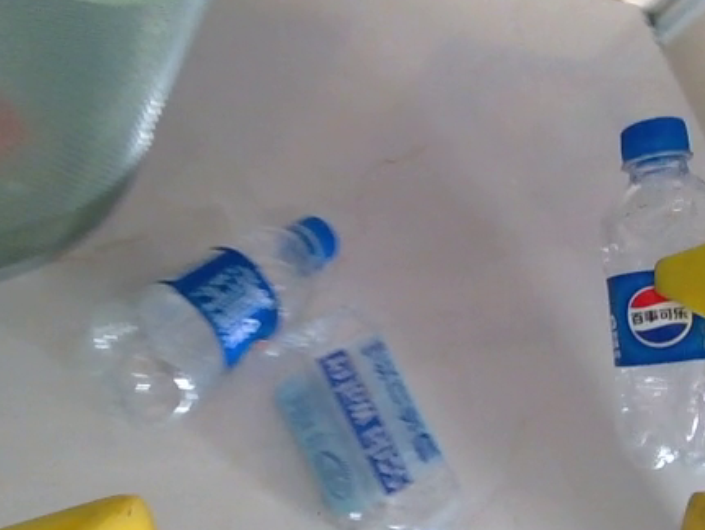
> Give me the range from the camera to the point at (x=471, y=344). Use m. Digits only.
0.435
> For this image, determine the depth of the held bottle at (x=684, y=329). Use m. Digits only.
0.258
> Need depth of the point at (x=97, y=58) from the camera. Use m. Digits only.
0.217
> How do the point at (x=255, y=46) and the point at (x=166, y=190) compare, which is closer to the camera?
point at (x=166, y=190)
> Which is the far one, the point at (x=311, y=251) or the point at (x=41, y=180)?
point at (x=311, y=251)
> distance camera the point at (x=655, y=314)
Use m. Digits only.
0.266
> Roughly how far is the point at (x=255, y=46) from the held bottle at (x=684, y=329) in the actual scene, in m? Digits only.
0.347
